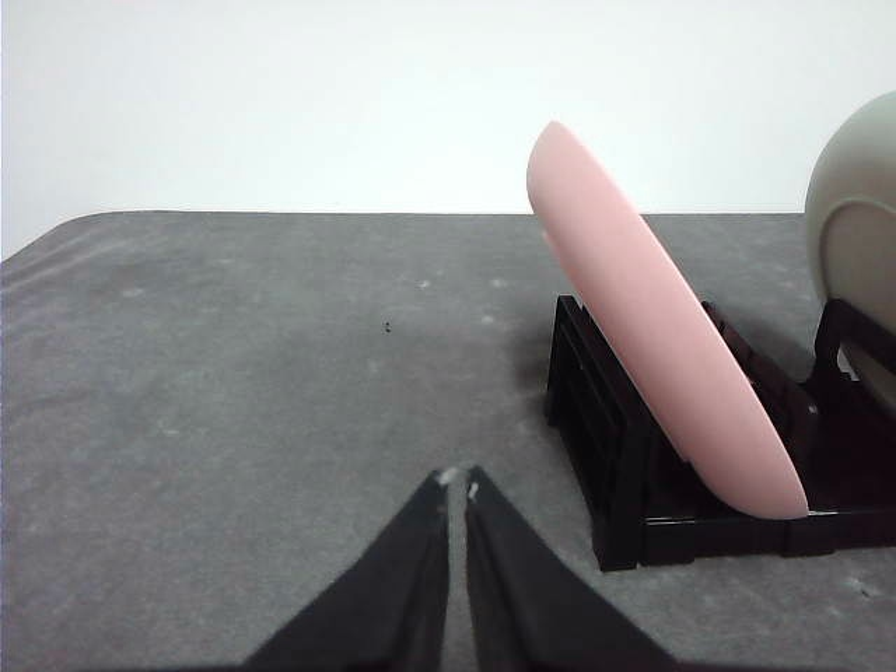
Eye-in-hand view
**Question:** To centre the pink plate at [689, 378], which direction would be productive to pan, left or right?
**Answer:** right

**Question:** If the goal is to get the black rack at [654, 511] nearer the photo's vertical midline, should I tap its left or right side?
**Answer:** right

